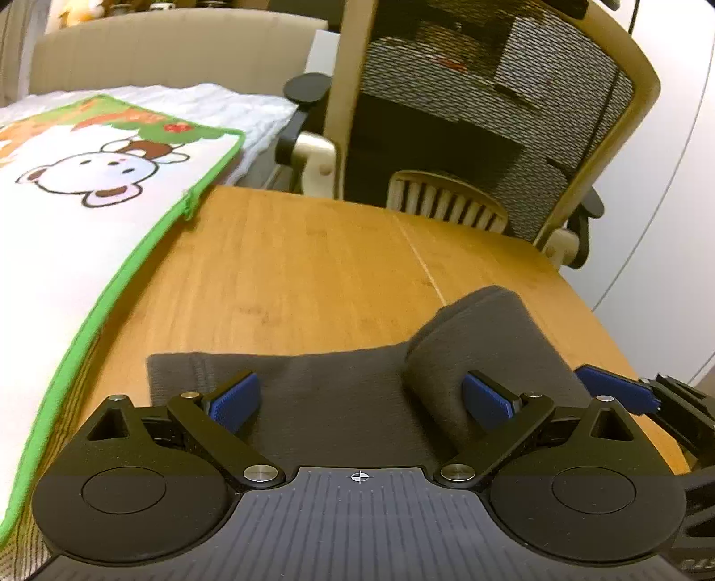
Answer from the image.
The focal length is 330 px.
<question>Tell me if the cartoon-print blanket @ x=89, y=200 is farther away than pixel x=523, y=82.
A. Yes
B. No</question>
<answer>B. No</answer>
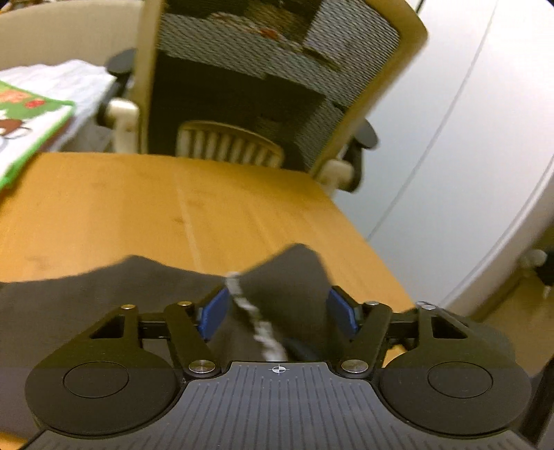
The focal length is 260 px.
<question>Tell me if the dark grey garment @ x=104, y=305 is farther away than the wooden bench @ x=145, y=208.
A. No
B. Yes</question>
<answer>A. No</answer>
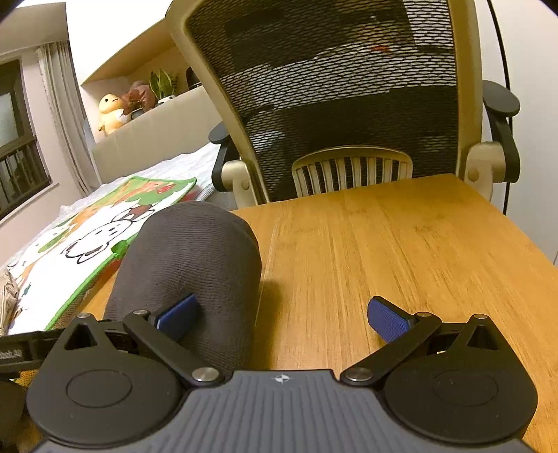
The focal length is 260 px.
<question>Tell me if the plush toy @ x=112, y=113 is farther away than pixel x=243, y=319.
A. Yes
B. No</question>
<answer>A. Yes</answer>
